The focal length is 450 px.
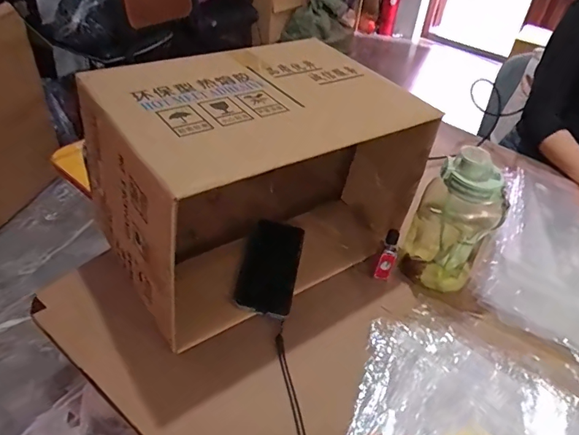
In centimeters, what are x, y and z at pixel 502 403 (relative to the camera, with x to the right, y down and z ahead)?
(25.4, 22.1, 54.3)

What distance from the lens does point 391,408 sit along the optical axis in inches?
20.80

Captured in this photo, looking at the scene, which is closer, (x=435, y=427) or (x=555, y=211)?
(x=435, y=427)

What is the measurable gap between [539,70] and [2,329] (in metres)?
1.618

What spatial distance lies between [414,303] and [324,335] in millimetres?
157

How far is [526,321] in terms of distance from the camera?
0.650 meters

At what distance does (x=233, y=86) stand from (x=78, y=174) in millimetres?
529

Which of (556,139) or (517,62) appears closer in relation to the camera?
(556,139)

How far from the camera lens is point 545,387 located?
1.817 feet

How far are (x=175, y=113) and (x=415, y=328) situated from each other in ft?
1.354

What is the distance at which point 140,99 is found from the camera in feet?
1.742

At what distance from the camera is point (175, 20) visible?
6.499ft

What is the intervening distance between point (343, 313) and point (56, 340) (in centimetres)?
37.4

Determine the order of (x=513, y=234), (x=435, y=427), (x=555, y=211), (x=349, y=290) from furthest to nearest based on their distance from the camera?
(x=555, y=211) > (x=513, y=234) > (x=349, y=290) > (x=435, y=427)

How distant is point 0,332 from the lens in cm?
134.3

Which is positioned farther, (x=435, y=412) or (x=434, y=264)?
(x=434, y=264)

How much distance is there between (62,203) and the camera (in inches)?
74.69

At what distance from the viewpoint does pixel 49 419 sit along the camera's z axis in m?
1.104

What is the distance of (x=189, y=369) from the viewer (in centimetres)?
54.3

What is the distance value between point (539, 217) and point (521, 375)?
33.4cm

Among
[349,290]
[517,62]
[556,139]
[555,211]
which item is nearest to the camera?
[349,290]

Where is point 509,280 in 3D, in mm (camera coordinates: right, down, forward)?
(335, 96, 692)

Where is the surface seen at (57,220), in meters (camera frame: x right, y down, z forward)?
(-0.914, 0.011, 1.792)
